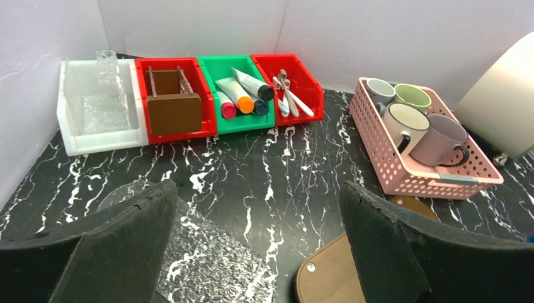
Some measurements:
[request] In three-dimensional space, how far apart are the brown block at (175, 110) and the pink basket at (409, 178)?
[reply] 0.409 m
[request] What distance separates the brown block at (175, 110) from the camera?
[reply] 0.412 m
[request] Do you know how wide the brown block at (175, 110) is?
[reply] 0.078 m
